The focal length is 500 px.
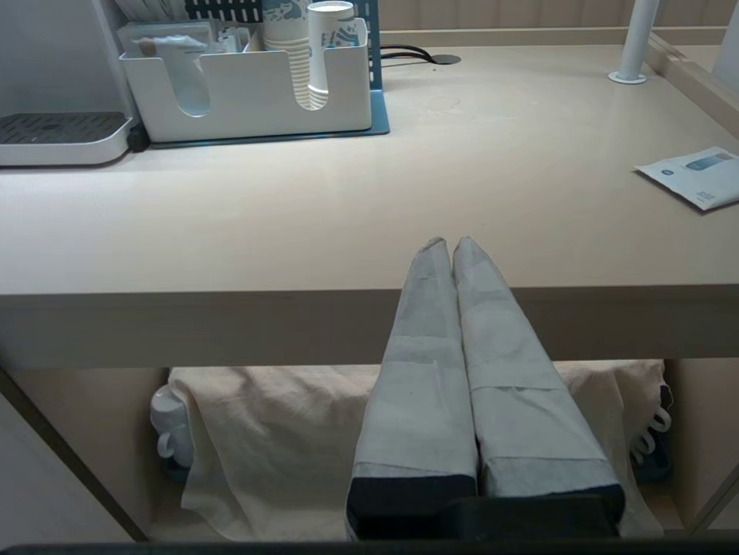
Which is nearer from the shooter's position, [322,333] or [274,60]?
[322,333]

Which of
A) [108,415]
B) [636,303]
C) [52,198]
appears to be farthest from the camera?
[108,415]

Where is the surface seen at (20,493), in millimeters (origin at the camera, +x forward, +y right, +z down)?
(633, -416, 259)

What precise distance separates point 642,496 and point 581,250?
0.517m

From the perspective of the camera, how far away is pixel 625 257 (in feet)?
1.390

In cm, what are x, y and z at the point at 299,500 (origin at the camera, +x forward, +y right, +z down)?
(76.9, -10.5, 33.8)

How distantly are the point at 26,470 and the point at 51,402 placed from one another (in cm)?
9.3

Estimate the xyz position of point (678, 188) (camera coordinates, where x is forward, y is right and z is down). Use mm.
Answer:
(493, 316, -91)

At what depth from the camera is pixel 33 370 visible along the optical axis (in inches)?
22.27

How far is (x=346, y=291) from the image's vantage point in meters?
0.414

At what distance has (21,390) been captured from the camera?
0.559m

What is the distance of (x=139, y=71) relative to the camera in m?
0.589

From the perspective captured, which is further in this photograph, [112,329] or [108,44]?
[108,44]

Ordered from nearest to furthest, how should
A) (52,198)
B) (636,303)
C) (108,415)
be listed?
(636,303) < (52,198) < (108,415)

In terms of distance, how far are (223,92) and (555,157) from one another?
392mm

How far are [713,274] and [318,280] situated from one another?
0.329 meters

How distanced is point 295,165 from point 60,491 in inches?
19.27

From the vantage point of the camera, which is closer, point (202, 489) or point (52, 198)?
point (52, 198)

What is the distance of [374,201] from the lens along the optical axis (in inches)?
20.22

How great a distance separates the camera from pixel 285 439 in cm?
75.2

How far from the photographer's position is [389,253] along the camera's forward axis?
0.446 m

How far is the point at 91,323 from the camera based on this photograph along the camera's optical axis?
17.98 inches

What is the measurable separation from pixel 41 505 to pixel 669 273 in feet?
2.491
